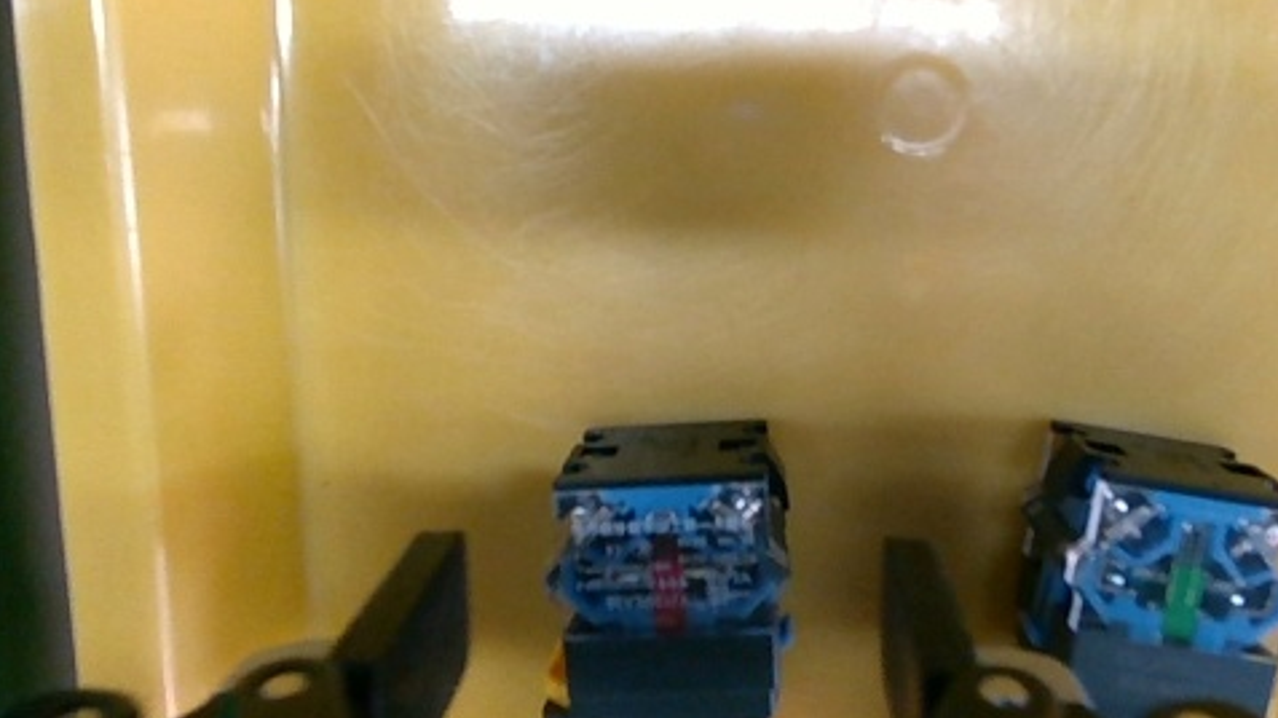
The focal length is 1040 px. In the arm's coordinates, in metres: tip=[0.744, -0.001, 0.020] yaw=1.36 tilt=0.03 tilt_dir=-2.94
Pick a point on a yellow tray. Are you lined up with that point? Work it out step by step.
Yellow tray: at (898, 12)
Where the gripper would land: (680, 588)
Offset right in the image ~ 0.037 m
Offset up in the image ~ 0.092 m
Image right, in the arm's axes = (cos(yaw), sin(yaw)) = (cos(1.36), sin(1.36)) = (0.209, 0.978)
Image up, in the arm's axes = (-sin(yaw), cos(yaw)) = (-0.978, 0.209)
Move = offset right * image right + offset up * image up = 0.037 * (0.209, 0.978) + 0.092 * (-0.978, 0.209) = (-0.082, 0.055) m
Target = tip + move = (0.744, -0.001) + (-0.082, 0.055) = (0.662, 0.054) m
Length of the move = sqrt((-0.082)**2 + 0.055**2) = 0.099 m
Lined up (within 0.02 m)? 0.099 >= 0.02, so no
